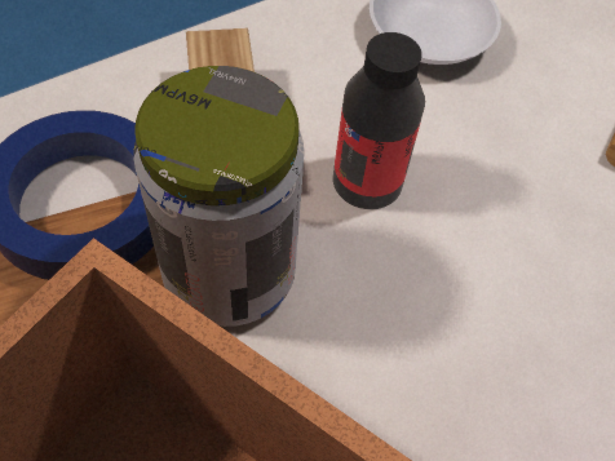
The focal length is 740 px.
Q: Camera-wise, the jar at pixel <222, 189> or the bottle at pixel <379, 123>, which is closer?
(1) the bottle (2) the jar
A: (2) the jar
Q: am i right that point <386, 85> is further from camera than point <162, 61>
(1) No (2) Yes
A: (1) No
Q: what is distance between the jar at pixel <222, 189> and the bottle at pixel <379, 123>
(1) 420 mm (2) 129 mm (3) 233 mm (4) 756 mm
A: (2) 129 mm
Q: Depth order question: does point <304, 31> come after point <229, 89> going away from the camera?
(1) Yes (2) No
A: (1) Yes
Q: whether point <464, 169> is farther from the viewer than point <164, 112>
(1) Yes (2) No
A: (1) Yes
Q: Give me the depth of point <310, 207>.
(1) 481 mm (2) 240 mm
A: (1) 481 mm
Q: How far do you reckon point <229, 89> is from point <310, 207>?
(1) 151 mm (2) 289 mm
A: (1) 151 mm
